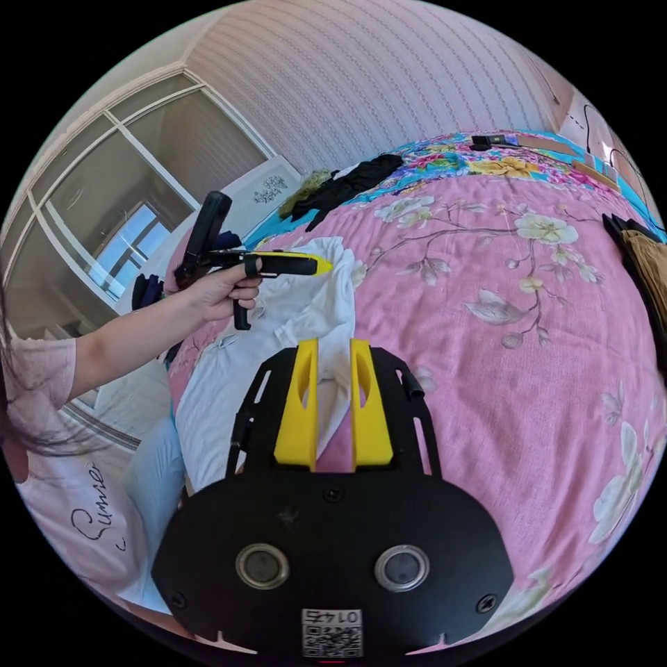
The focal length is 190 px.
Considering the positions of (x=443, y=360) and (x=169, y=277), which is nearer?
(x=443, y=360)

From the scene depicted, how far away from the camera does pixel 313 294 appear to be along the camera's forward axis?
324 mm

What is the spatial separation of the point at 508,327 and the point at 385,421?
14.4 centimetres

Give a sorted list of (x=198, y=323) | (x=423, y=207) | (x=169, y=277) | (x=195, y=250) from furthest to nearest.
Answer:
(x=169, y=277) > (x=423, y=207) > (x=198, y=323) > (x=195, y=250)

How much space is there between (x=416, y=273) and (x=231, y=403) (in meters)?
0.33

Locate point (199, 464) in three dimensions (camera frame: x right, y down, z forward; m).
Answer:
(-0.233, 0.211, 0.245)

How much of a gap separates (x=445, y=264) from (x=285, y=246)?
534 mm

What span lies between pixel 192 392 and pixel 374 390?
48.3cm

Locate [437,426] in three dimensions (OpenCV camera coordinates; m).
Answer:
(0.072, 0.060, 0.118)

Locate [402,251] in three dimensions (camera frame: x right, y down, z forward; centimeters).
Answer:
(9.4, -12.4, 24.7)

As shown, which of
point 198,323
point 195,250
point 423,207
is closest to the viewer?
point 195,250

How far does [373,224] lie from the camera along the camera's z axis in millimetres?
338

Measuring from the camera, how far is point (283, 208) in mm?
1023

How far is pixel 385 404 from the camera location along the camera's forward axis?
7.7 cm

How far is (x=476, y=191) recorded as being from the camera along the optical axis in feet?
0.76

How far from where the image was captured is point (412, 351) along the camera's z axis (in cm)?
16.6

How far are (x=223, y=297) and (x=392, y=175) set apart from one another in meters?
0.71

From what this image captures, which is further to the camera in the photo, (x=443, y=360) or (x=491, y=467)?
(x=443, y=360)

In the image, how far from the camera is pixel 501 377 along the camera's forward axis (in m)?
0.11

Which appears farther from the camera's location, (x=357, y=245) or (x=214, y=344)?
(x=214, y=344)

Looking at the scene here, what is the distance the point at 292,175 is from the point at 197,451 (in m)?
2.01

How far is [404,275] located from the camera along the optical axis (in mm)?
223

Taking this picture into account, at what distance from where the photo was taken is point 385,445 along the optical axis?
0.203 ft
